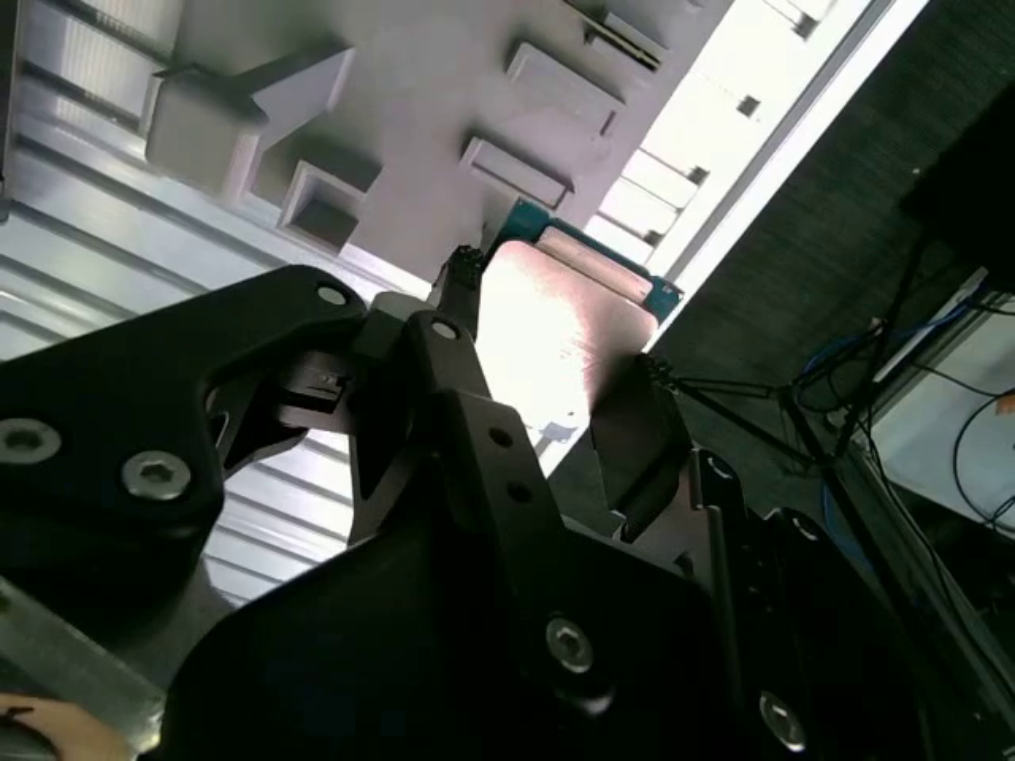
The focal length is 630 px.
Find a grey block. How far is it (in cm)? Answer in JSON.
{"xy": [565, 91], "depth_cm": 29.2}
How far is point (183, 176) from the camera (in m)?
0.190
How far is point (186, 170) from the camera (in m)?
0.188
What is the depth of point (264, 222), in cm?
35.1
